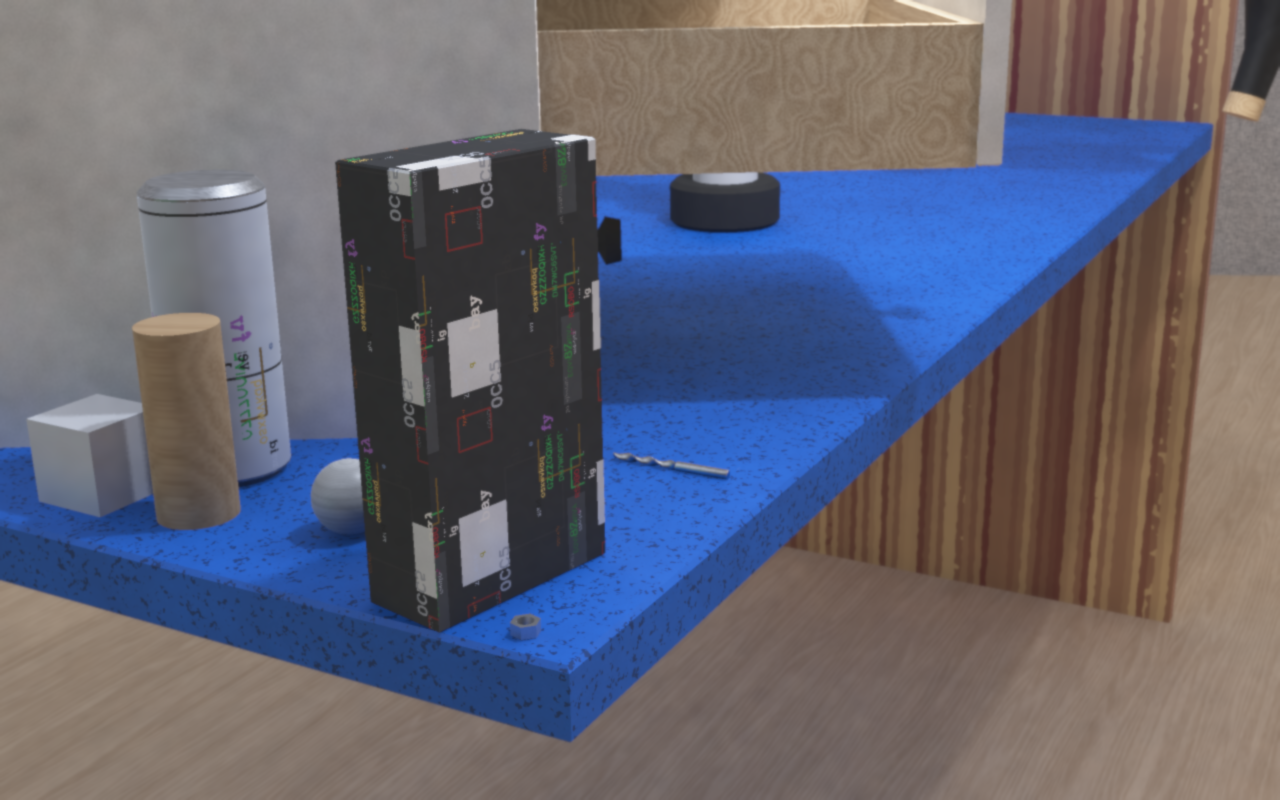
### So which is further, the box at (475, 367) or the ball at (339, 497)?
the ball

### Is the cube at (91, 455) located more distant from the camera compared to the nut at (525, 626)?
yes

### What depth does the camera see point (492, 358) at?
20.5 in

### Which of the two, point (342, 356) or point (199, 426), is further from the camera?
point (342, 356)

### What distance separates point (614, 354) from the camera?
33.4 in

